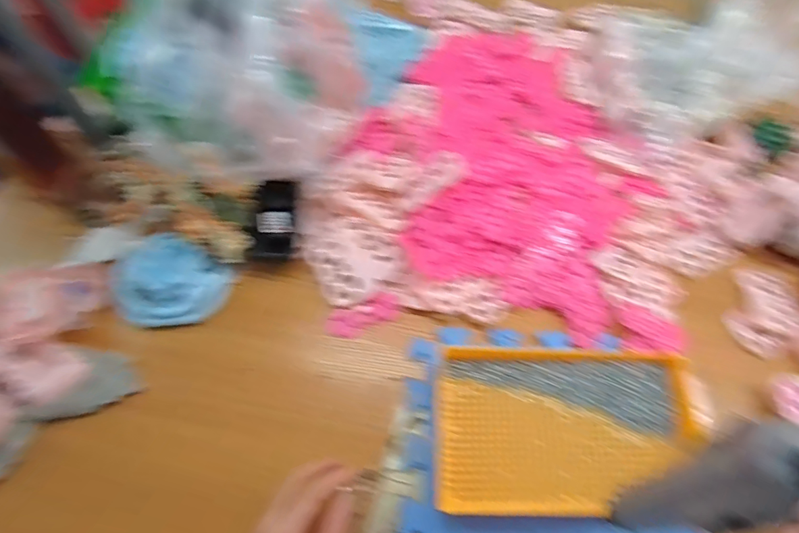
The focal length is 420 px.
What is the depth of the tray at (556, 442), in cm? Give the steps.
Edges: (433, 426), (712, 426)
Physical size ≈ 26.6 cm
Size in the image = 712 - 433 = 279 px
Distance = focal length * physical size / size in the image = 420 * 26.6 / 279 = 40.0 cm
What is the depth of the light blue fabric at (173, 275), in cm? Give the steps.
Edges: (110, 280), (234, 280)
Physical size ≈ 13.2 cm
Size in the image = 234 - 110 = 124 px
Distance = focal length * physical size / size in the image = 420 * 13.2 / 124 = 44.7 cm
